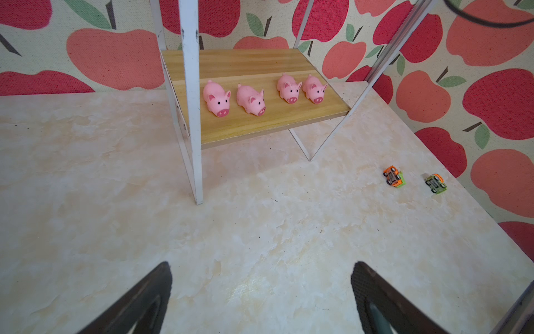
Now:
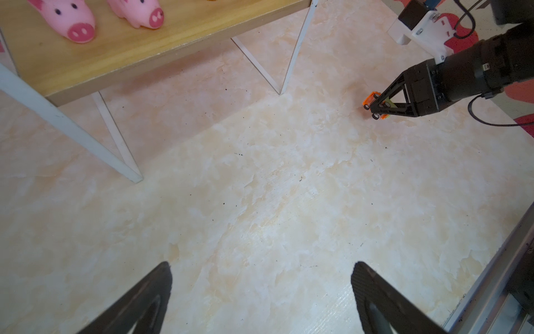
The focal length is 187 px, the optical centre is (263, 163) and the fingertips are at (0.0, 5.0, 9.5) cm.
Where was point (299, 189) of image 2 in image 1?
[319, 239]
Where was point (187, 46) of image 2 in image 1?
[274, 129]
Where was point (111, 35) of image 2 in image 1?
[234, 115]
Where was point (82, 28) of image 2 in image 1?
[225, 111]
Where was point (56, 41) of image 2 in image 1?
[206, 113]
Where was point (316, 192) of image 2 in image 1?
[332, 245]
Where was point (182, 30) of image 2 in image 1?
[272, 119]
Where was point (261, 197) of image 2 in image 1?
[289, 239]
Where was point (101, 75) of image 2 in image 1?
[229, 138]
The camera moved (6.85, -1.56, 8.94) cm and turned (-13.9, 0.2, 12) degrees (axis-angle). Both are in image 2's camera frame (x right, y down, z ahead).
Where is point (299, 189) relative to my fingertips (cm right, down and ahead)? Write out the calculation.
In image 1: (319, 239)
Lens distortion: small
With the camera's turn undone = (319, 239) rotated by (13.9, -0.2, -12) degrees = (324, 178)
Shift in x = 324 − 299 = 25 px
Pixels from centre = 324 − 263 = 61 px
Depth = (focal length × move right − pixels from centre × move ahead) ÷ shift = (187 × 6.85 − 61 × 8.94) ÷ 25 = (1280.95 − 545.34) ÷ 25 = 735.61 ÷ 25 = 29.4 cm
Right of the camera ≈ 5.7 cm
Down from the camera ≈ 3.8 cm
Offset = (right, down, depth) − fingertips = (5.7, 3.8, 29.4) − (0.0, 5.0, 9.5) = (5.7, -1.2, 19.9) cm
Would closing now pinch that exact spot? no
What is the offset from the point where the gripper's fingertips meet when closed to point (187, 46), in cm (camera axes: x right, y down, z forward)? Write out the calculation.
In image 1: (274, 129)
Lens distortion: small
With the camera's turn undone = (274, 129) rotated by (13.9, -0.2, -12) degrees = (261, 78)
Shift in x = 261 − 187 = 74 px
Pixels from centre = 261 − 263 = -2 px
Depth = (focal length × move right − pixels from centre × move ahead) ÷ shift = (187 × 6.85 − (-2) × 8.94) ÷ 74 = (1280.95 − (-17.88)) ÷ 74 = 1298.83 ÷ 74 = 17.6 cm
Right of the camera ≈ -7.1 cm
Down from the camera ≈ -10.3 cm
Offset = (right, down, depth) − fingertips = (-7.1, -10.3, 17.6) − (0.0, 5.0, 9.5) = (-7.1, -15.3, 8.1) cm
Would closing now pinch that exact spot? no
